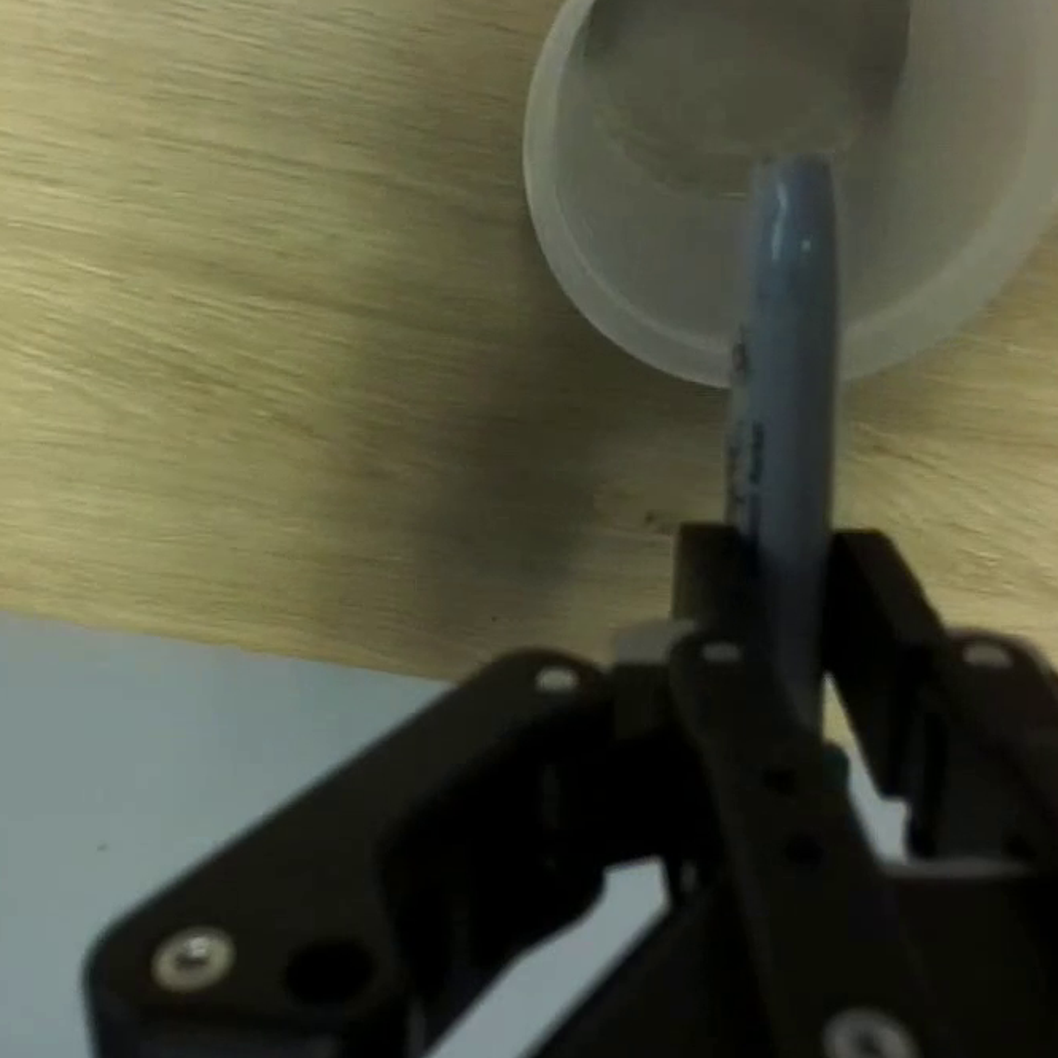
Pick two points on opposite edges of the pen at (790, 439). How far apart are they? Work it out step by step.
Physical size ≈ 1.5 cm
Endpoints: (729, 437), (834, 442)
Apparent size = sqrt((834 - 729)^2 + (442 - 437)^2) = 105 px
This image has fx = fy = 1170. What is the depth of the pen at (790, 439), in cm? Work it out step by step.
Depth = focal length * physical size / apparent size = 1170 * 1.5 / 105 = 16.7 cm
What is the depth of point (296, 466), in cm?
38.5
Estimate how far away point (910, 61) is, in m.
0.317
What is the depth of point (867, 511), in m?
0.407
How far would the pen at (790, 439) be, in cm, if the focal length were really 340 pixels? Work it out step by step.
Depth = focal length * physical size / apparent size = 340 * 1.5 / 105 = 4.9 cm
